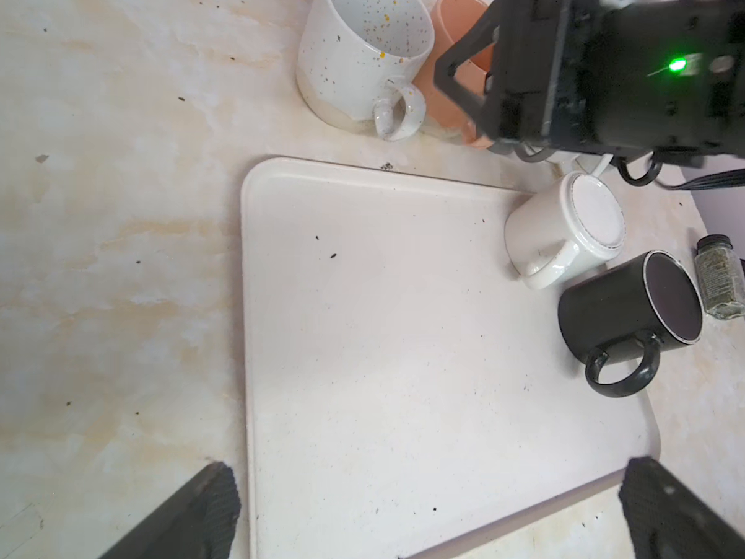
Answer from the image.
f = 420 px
Q1. Answer with the object that is smaller in real life, the handle at column 402, row 90 or the white mug at column 567, row 229.
A1. handle

Q2. In relation to the white mug at column 567, row 229, is the handle at column 402, row 90 right or left in the image?
A2. left

Q3. From the black mug at column 629, row 314 to the handle at column 402, row 90: what is the 3D move in camera-relative left/right, up/down and forward/back? [centimetres] Count right and down and forward as positive.
A3. -18.9, -15.8, -5.4

Q4. From the camera's view, compared with the tray at column 431, row 428, is the white mug at column 567, row 229 right or left?
A4. right

Q5. To reach the tray at column 431, row 428 in this image, which way should the white mug at column 567, row 229 go vertically?
A5. down

